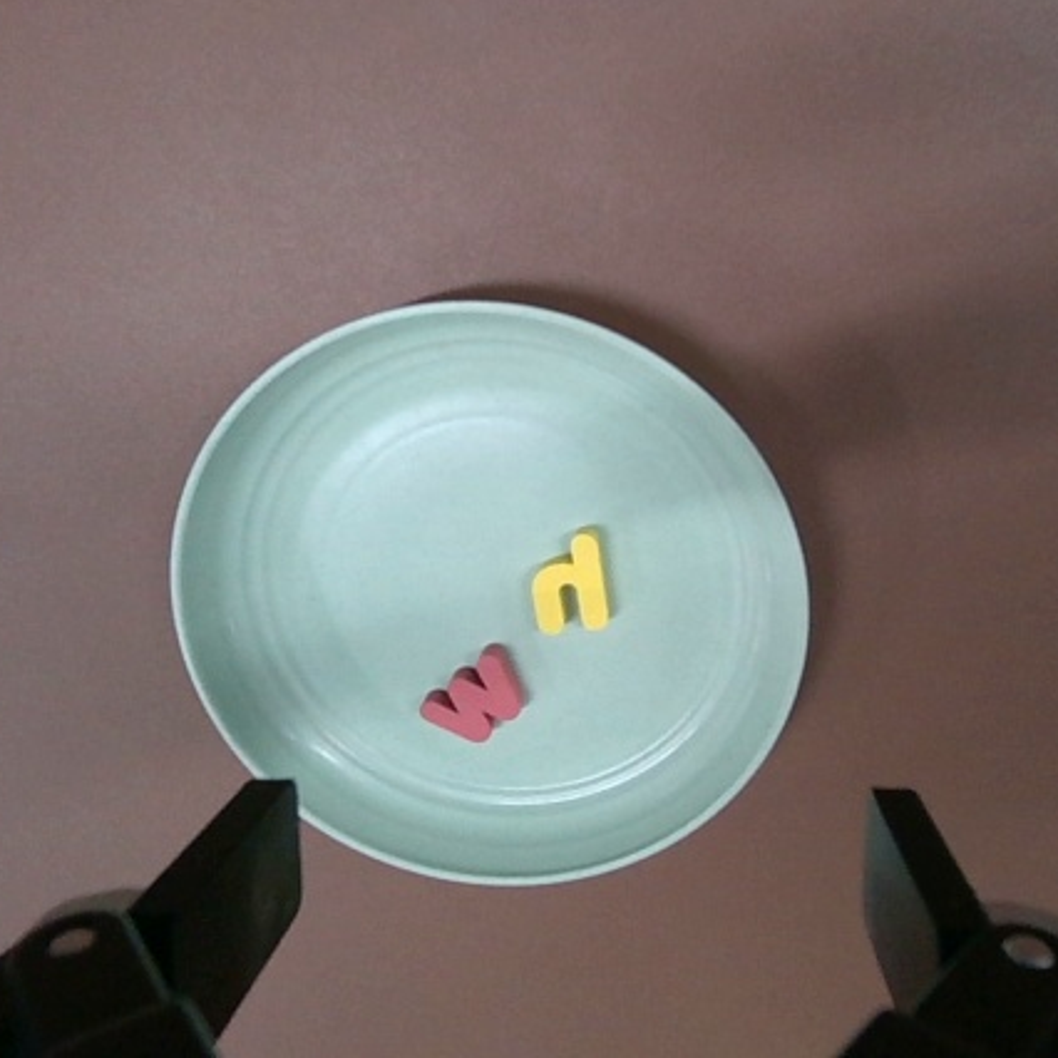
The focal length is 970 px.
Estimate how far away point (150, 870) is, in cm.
36.7
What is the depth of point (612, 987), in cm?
37.5
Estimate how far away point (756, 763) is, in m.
0.309
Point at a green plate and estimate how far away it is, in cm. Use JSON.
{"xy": [381, 497], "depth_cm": 31.2}
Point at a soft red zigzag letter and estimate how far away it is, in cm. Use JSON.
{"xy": [480, 699], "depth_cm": 32.7}
